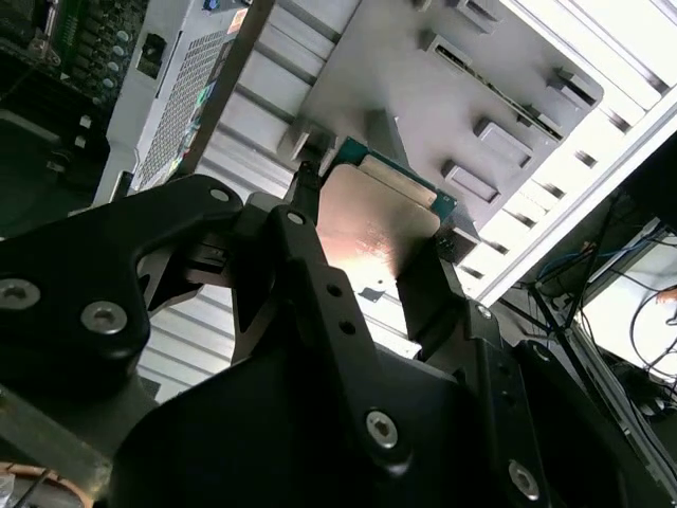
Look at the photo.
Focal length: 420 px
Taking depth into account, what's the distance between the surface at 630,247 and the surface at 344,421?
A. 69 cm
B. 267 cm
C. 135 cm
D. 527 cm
C

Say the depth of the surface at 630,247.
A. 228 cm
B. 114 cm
B

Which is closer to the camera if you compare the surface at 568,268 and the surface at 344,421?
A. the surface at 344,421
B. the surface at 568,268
A

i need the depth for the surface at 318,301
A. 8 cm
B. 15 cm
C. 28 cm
A

